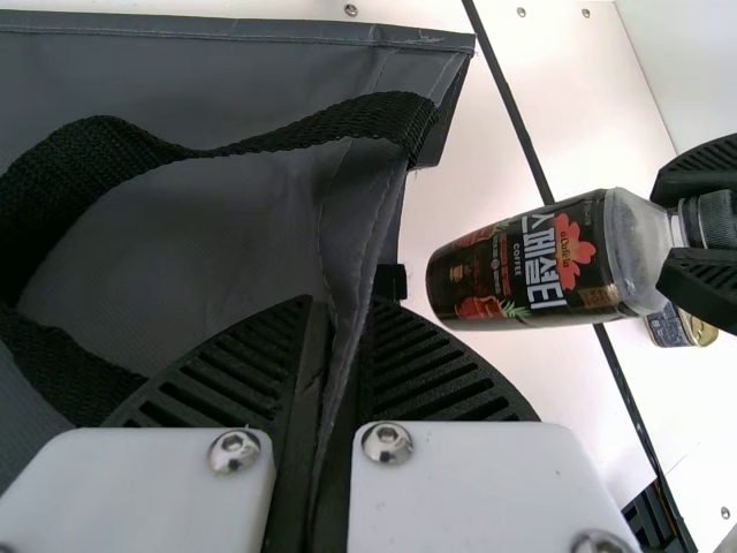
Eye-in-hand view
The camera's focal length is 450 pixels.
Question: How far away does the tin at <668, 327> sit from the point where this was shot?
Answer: 515 mm

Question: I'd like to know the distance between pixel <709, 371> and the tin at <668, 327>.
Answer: 130 mm

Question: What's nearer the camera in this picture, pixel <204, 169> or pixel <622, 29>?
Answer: pixel <204, 169>

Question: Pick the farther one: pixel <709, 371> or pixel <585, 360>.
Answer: pixel <709, 371>

